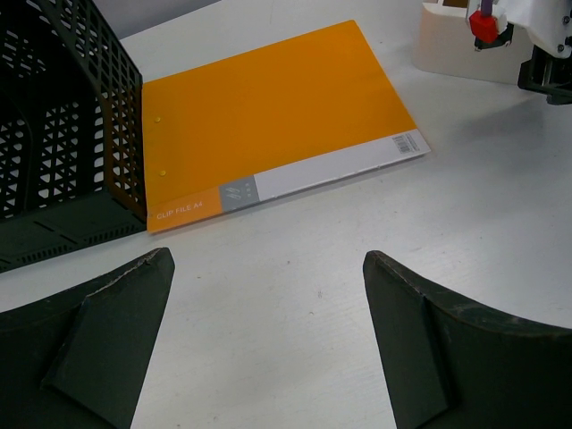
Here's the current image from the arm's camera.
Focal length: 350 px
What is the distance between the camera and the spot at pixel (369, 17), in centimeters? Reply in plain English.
In this image, the depth of the spot at pixel (369, 17) is roughly 48.2 cm.
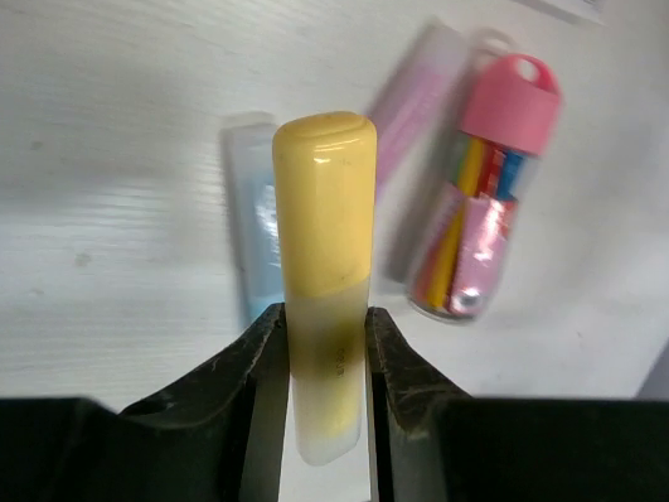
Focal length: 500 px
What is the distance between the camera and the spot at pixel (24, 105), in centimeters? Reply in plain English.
In this image, the depth of the spot at pixel (24, 105) is roughly 15.7 cm.
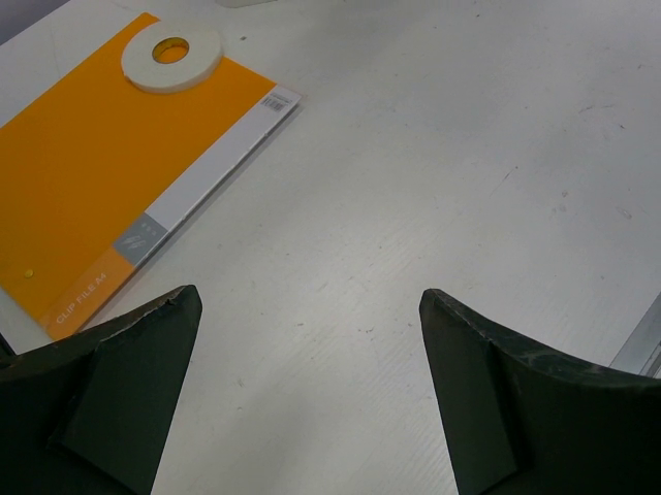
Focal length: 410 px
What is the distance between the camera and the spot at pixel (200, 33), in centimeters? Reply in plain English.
In this image, the depth of the spot at pixel (200, 33) is roughly 45.2 cm.
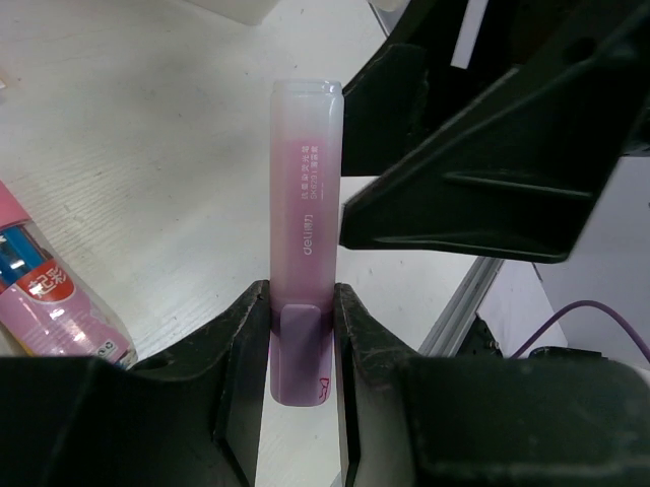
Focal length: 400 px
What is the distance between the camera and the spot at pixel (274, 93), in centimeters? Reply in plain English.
In this image, the depth of the spot at pixel (274, 93) is roughly 12.7 cm.
